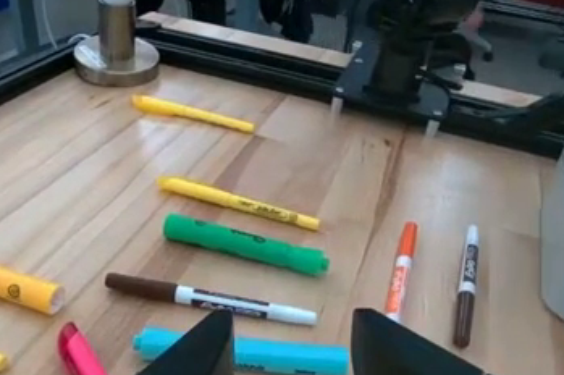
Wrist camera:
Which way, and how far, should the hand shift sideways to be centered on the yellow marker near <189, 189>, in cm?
6.1 centimetres to the left

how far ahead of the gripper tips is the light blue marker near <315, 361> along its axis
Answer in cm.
Around 16.1 centimetres

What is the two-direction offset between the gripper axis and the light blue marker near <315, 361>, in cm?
2.7 centimetres to the right and 10.8 centimetres down

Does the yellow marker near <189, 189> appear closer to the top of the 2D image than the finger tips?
Yes

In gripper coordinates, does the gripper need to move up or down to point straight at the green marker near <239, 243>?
Down

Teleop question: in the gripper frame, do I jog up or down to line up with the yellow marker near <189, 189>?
Down

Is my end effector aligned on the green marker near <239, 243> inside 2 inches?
No

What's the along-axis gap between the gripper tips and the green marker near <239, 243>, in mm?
Around 257 millimetres

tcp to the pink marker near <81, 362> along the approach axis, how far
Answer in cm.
Around 15.0 centimetres

